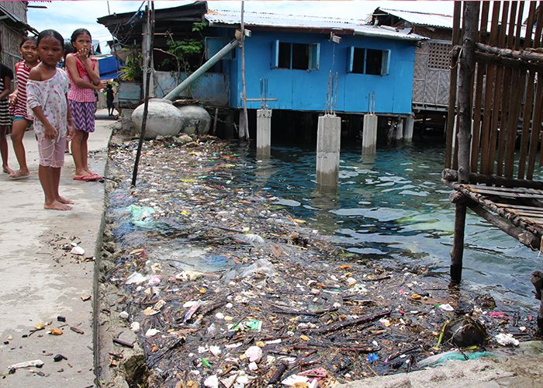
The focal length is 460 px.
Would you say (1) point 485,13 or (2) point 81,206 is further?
(2) point 81,206

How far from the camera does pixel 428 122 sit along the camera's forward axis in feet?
68.0

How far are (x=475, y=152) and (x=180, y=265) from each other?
2748 millimetres

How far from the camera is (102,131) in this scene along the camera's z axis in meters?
14.0

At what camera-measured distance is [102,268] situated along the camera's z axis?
3832 mm

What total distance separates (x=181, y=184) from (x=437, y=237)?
166 inches

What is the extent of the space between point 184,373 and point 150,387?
20cm

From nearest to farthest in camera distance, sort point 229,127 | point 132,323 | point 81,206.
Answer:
1. point 132,323
2. point 81,206
3. point 229,127

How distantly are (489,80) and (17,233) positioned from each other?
4.06m

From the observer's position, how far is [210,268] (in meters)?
4.10

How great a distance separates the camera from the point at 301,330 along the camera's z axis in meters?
3.13

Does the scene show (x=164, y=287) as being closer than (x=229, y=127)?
Yes

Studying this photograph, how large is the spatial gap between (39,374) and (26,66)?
4.81 meters

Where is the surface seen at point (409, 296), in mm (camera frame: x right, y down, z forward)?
(1167, 860, 3865)

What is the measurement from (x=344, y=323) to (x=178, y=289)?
1.31 meters

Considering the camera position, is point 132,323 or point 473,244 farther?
point 473,244

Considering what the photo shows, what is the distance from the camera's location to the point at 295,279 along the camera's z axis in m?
3.99

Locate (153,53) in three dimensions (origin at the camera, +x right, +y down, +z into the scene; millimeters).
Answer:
(-4108, -4894, 16031)

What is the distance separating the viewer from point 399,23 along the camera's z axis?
18.1m

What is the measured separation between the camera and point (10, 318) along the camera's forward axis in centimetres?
248

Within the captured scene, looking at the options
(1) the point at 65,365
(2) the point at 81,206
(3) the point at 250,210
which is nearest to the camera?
(1) the point at 65,365

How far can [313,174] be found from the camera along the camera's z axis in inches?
400

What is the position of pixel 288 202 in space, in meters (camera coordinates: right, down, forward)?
(0.26, 0.14, 7.15)
